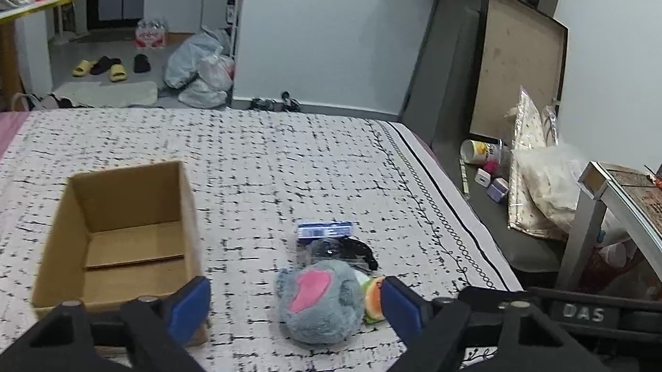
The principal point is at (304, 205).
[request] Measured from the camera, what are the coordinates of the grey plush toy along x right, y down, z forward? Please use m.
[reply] (0.024, 0.097, 0.329)
